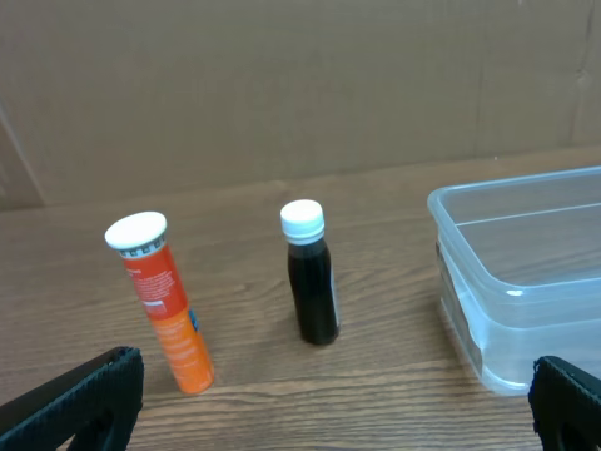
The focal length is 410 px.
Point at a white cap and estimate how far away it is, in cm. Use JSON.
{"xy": [302, 212], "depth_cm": 28.0}
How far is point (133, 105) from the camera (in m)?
0.562
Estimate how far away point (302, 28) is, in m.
0.527
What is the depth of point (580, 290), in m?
0.208
